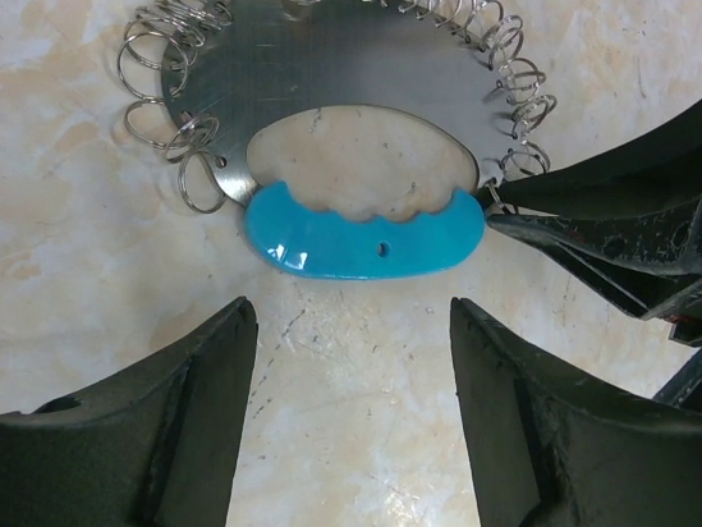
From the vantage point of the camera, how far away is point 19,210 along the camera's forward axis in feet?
0.494

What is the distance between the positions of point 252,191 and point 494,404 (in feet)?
0.394

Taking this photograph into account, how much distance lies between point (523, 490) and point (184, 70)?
164 mm

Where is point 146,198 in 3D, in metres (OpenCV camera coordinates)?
(-0.069, -0.022, 0.168)

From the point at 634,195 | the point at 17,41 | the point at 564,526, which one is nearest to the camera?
the point at 564,526

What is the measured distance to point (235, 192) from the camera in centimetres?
18.3

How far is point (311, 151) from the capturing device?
19.8 centimetres

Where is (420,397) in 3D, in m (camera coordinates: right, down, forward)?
(0.031, 0.060, 0.227)

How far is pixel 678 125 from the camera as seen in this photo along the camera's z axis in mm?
161

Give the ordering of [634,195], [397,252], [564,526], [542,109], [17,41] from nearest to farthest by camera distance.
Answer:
[564,526] < [17,41] < [634,195] < [397,252] < [542,109]

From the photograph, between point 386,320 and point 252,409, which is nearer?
point 252,409

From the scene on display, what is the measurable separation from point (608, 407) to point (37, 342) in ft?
0.515

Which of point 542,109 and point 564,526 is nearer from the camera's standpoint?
point 564,526

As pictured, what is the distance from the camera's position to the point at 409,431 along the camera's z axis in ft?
0.735

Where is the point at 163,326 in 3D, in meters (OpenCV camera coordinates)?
(-0.065, 0.022, 0.172)

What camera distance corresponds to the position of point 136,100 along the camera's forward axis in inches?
6.54

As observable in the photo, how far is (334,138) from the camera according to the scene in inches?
8.01

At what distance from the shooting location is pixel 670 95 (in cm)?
32.7

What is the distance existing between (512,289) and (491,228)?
34 mm

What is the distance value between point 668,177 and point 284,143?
13.6 cm

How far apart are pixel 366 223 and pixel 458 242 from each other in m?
0.046

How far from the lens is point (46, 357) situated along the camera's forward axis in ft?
0.508

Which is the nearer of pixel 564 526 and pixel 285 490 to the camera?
pixel 564 526
